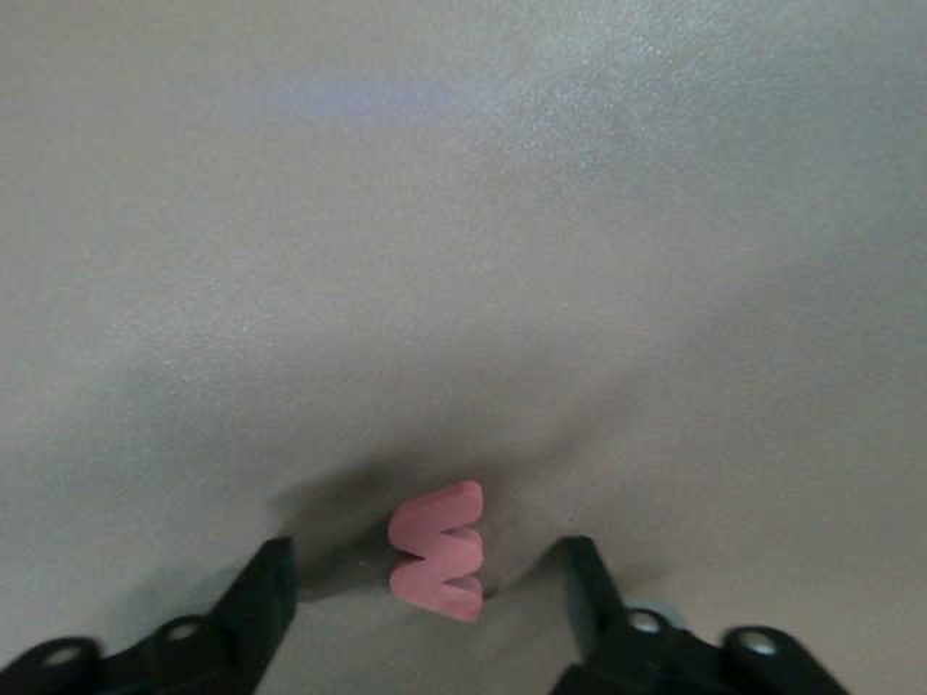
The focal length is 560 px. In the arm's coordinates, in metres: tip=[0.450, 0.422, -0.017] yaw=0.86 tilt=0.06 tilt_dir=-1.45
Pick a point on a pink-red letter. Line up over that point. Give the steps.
Pink-red letter: pixel (441, 552)
Going straight down, the gripper lands at: (430, 553)
Error right in the image ≈ 0.006 m
Error up in the image ≈ 0.012 m
Image right, in the arm's axes = (cos(yaw), sin(yaw)) = (cos(0.86), sin(0.86)) = (0.652, 0.758)
Image up, in the arm's axes = (-sin(yaw), cos(yaw)) = (-0.758, 0.652)
Move = error right × image right + error up × image up = 0.006 × (0.652, 0.758) + 0.012 × (-0.758, 0.652) = (-0.005, 0.012) m
Goal = tip + move = (0.450, 0.422) + (-0.005, 0.012) = (0.445, 0.434) m
Distance to move = √((-0.005)² + 0.012²) = 0.013 m
Already lined up (within 0.02 m)? 0.013 < 0.02, so yes
